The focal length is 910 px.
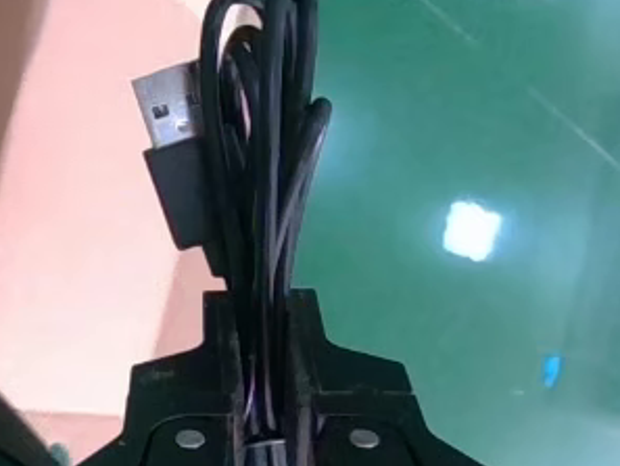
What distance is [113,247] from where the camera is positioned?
47.3cm

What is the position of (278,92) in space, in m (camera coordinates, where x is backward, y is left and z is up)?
(-0.146, 0.005, 0.022)

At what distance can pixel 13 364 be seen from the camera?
1.375 feet

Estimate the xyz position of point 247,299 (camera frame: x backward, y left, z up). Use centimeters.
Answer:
(-14.8, 1.1, -1.1)

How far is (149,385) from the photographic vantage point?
0.424ft

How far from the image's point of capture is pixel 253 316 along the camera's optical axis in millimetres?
147

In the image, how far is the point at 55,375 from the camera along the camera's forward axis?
0.45 m

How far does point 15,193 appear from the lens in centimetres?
38.9

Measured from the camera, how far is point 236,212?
0.486 feet

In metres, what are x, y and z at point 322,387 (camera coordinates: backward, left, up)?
(-0.127, -0.001, -0.022)

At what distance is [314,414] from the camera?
122 millimetres

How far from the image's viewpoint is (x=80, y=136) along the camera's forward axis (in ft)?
1.46
